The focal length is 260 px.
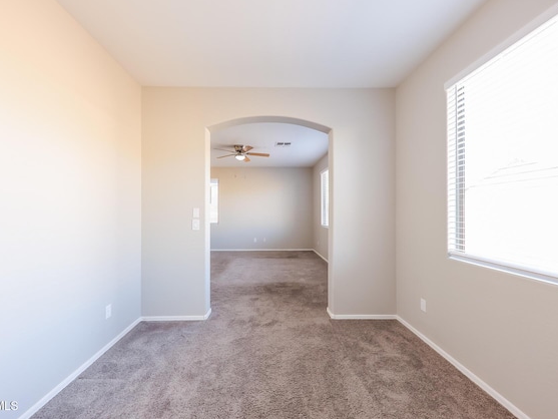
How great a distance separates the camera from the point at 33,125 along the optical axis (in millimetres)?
1542

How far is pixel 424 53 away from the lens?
7.95 feet

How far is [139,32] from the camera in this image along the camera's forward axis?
2.02 metres

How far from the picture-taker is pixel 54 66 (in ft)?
5.58

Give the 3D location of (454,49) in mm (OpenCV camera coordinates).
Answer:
(1413, -1293, 2158)

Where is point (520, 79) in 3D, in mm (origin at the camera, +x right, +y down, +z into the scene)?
(1473, -794, 1651)

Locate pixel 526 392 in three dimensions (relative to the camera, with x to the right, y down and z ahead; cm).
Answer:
(145, 108, 158)

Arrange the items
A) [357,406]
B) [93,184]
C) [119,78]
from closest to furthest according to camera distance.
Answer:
1. [357,406]
2. [93,184]
3. [119,78]

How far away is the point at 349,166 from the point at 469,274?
156cm

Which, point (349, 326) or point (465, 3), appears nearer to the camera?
point (465, 3)

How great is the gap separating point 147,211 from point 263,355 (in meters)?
1.97

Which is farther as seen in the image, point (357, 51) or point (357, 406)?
point (357, 51)

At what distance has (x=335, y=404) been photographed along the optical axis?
1.67 meters

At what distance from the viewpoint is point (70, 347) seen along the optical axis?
5.99ft

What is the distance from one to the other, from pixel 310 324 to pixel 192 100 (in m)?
2.87

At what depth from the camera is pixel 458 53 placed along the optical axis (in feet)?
6.94

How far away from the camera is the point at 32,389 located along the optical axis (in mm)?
1508

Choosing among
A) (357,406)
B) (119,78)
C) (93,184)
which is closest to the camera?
(357,406)

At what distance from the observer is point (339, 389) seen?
1817mm

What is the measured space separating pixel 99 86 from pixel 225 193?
20.8 feet

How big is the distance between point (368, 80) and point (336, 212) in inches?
58.7

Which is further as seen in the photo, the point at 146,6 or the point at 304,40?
the point at 304,40

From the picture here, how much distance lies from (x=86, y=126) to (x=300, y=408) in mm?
2600
